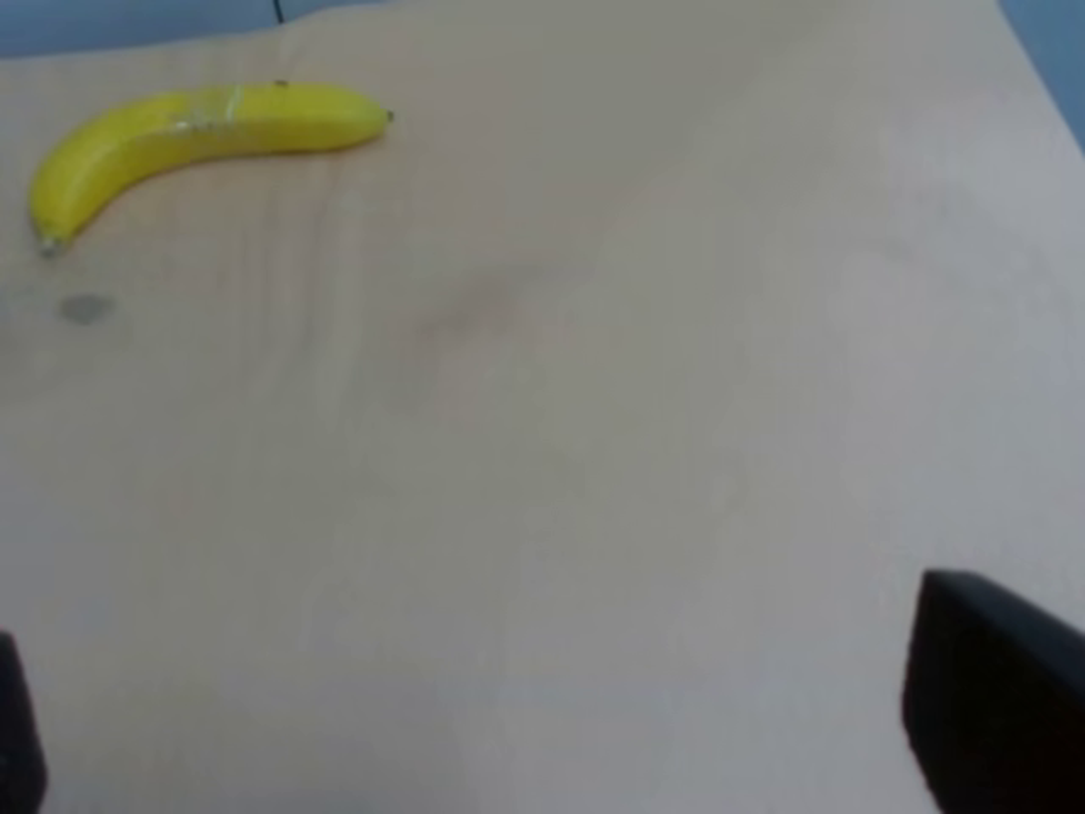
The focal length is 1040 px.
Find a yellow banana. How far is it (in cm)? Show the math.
Pixel: (141, 139)
Edges: (31, 199), (344, 88)
Span in pixels = √((344 - 31)² + (199 - 88)²) = 332 px
True span ≈ 16.6 cm
Distance = focal length × true span / span in pixels = 1040 × 16.6 / 332 = 52.0 cm
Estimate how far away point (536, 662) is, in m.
0.391
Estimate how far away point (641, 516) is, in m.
0.425
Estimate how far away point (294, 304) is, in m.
0.499
